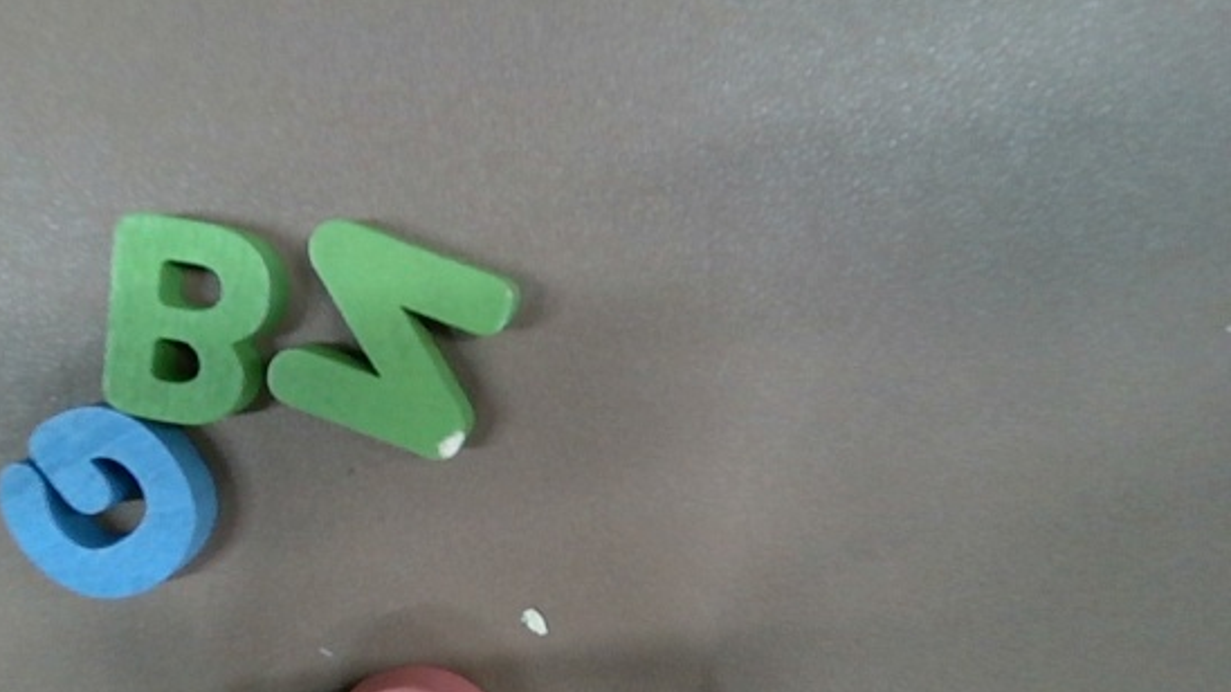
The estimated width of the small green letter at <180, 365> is 2.3 centimeters.
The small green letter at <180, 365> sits 13.7 centimeters from the camera.
